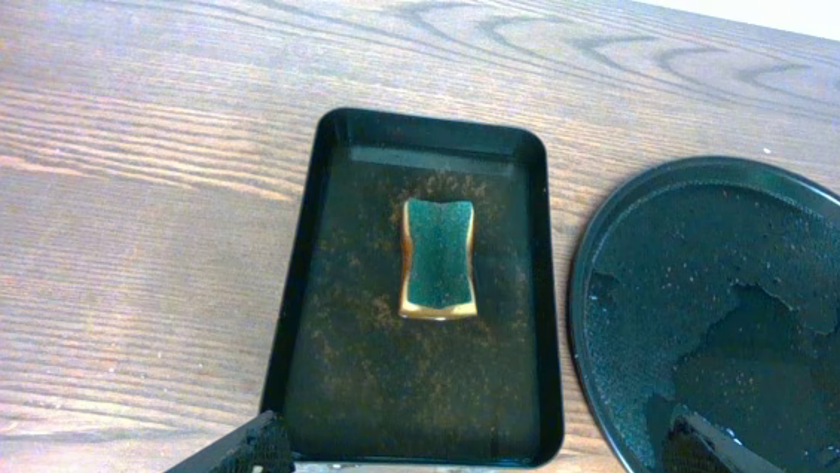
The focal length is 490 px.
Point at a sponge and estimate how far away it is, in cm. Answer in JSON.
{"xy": [439, 261], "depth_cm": 35.7}
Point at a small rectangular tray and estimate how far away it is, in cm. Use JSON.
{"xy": [341, 371], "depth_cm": 33.6}
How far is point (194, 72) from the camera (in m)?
0.432
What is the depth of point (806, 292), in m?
0.433
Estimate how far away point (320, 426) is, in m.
0.318
